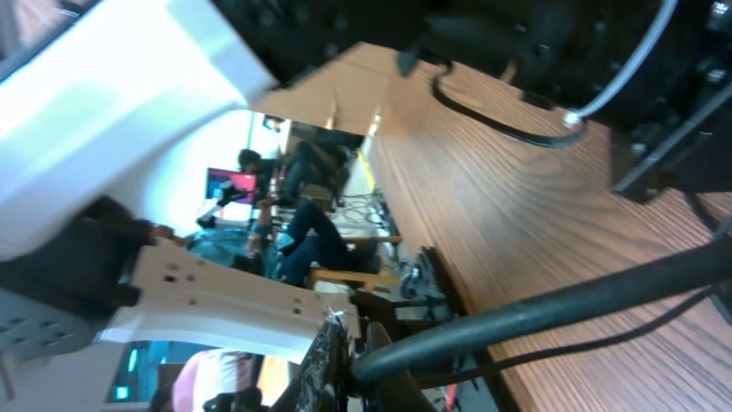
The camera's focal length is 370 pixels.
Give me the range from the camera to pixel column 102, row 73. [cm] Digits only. 14.3
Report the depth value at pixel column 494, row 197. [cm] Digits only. 42.9
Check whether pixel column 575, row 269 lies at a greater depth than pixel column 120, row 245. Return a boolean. true
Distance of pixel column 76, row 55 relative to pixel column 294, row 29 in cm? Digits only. 8.8
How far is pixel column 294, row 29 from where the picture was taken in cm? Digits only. 12.9
